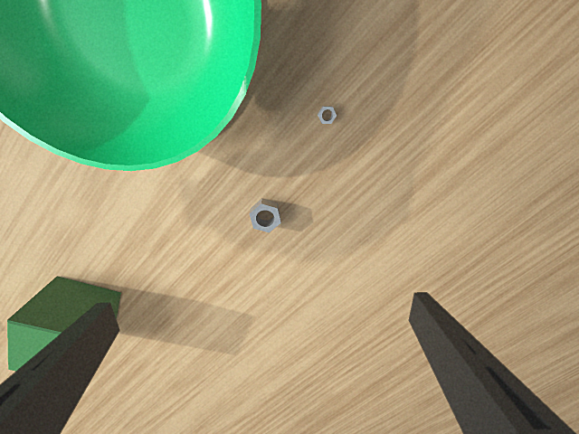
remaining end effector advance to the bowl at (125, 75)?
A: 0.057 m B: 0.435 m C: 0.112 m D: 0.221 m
C

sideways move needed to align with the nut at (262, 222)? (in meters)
0.008 m to the left

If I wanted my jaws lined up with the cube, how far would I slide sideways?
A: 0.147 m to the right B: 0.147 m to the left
B

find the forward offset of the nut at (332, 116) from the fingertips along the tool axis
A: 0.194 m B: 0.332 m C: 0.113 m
C

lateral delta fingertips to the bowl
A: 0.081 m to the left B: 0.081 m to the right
A

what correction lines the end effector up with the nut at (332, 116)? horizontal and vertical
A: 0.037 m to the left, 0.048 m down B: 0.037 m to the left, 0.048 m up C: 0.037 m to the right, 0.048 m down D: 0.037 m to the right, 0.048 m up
D

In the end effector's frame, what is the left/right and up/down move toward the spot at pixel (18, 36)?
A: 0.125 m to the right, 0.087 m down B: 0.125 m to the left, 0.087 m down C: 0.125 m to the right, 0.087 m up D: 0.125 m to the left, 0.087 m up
D

